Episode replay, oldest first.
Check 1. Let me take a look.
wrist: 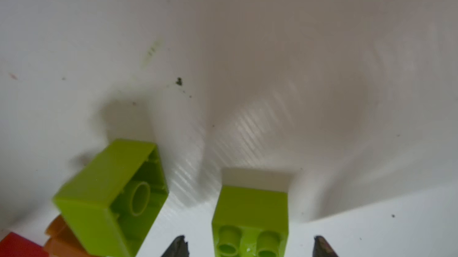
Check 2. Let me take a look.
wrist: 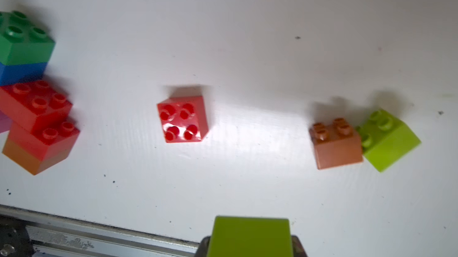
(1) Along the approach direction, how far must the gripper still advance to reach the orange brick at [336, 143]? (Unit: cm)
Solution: 6.3 cm
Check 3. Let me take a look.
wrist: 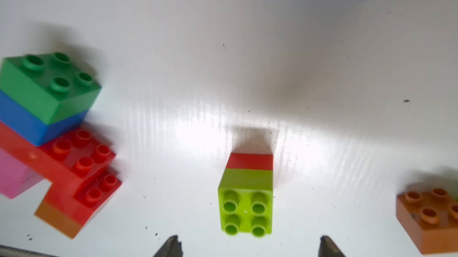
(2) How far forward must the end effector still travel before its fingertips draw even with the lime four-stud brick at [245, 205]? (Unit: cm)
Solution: 2.9 cm
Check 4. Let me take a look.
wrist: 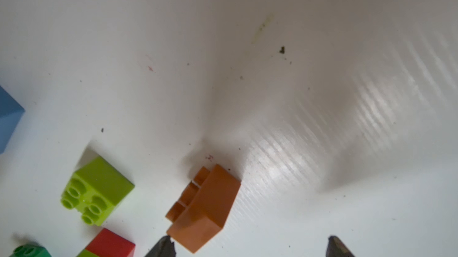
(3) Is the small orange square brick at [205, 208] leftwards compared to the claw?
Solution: yes
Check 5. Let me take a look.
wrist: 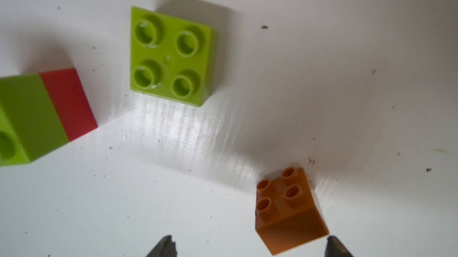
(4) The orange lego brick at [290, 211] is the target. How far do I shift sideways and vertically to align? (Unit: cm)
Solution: 1.9 cm right, 1.3 cm up
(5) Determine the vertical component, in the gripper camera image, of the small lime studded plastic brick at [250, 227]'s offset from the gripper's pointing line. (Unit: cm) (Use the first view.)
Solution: 1.8 cm up
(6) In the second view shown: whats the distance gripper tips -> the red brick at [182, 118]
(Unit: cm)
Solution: 10.4 cm
